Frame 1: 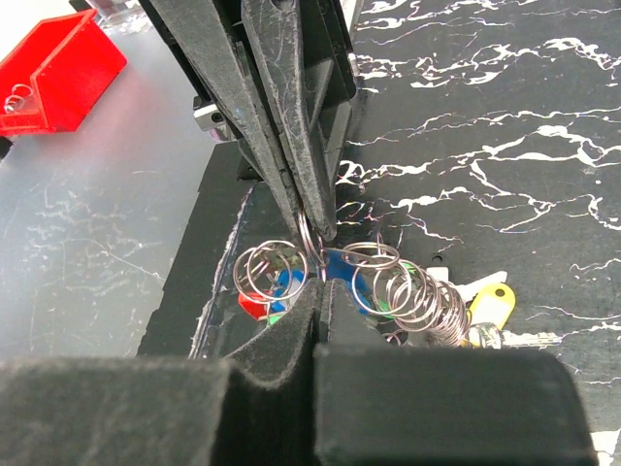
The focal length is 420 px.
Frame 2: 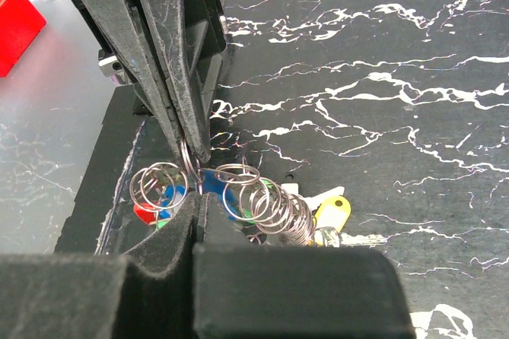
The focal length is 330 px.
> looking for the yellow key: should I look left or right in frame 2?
right
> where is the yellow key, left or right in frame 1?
right
